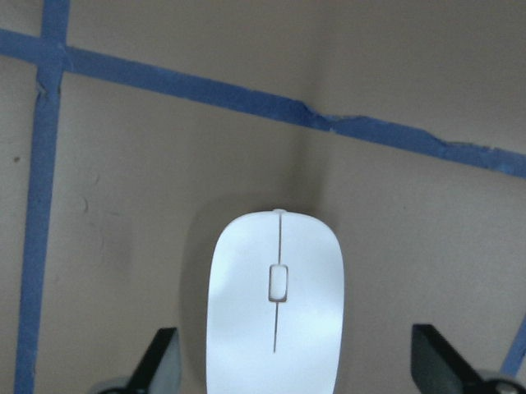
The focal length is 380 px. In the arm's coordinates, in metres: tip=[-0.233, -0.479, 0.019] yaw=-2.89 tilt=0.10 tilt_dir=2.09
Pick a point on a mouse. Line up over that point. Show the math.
Mouse: pixel (276, 286)
Spot straight below the gripper: (292, 334)
Gap right in the picture ≈ -0.007 m
Gap up in the picture ≈ 0.021 m
Picture right, in the arm's axes = (cos(yaw), sin(yaw)) = (cos(-2.89), sin(-2.89)) = (-0.969, -0.249)
Picture up, in the arm's axes = (-sin(yaw), cos(yaw)) = (0.249, -0.969)
Move = gap right · picture right + gap up · picture up = -0.007 · (-0.969, -0.249) + 0.021 · (0.249, -0.969) = (0.012, -0.019) m
Goal = tip + move = (-0.233, -0.479) + (0.012, -0.019) = (-0.221, -0.498) m
Length of the move = √(0.012² + (-0.019)²) = 0.022 m
Lined up already (within 0.02 m)? 0.022 ≥ 0.02, so no
